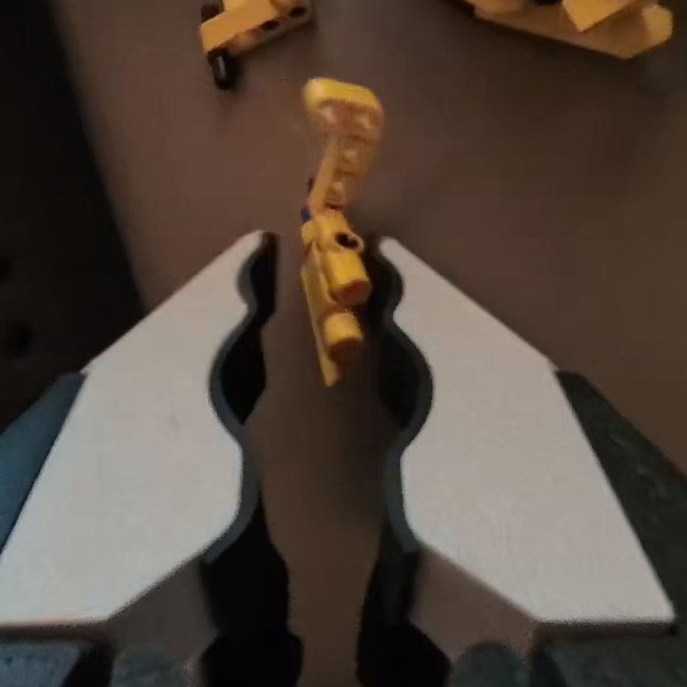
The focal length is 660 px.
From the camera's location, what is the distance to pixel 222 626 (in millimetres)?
76

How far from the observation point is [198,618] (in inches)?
2.79

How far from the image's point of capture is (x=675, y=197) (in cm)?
13.0

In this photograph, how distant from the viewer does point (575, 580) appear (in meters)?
0.069

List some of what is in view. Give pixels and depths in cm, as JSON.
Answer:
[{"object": "blurred yellow angled beam", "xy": [339, 206], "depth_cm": 13.5}]

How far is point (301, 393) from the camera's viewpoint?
161 millimetres

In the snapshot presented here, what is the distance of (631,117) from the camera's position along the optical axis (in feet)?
0.440

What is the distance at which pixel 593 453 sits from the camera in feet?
0.273

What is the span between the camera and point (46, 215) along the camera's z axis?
0.573ft
